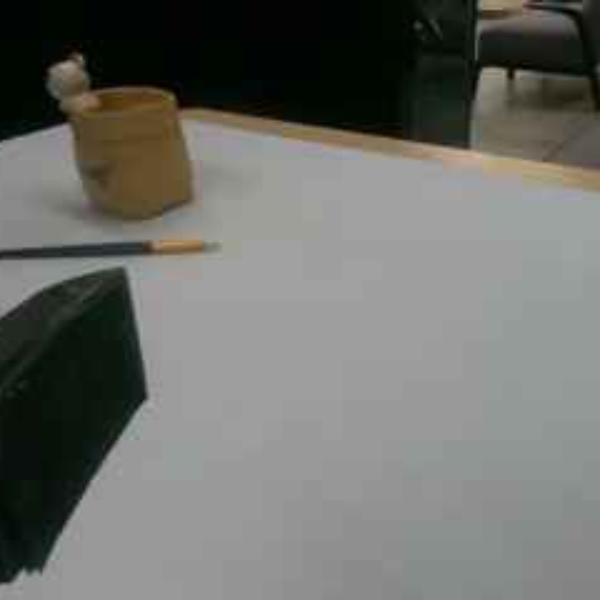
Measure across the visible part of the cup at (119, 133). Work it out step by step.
Physical span ≈ 7.7 cm
Endpoints: (74, 150), (178, 113)
Apparent span = √((178 - 74)² + (150 - 113)²) = 110 px
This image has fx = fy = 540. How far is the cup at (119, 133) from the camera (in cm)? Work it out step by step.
Depth = focal length × physical span / apparent span = 540 × 7.7 / 110 = 37.8 cm
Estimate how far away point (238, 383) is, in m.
0.24
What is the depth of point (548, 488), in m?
0.19
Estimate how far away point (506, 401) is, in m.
0.23
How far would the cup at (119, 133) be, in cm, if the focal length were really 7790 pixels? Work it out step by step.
Depth = focal length × physical span / apparent span = 7790 × 7.7 / 110 = 545.3 cm
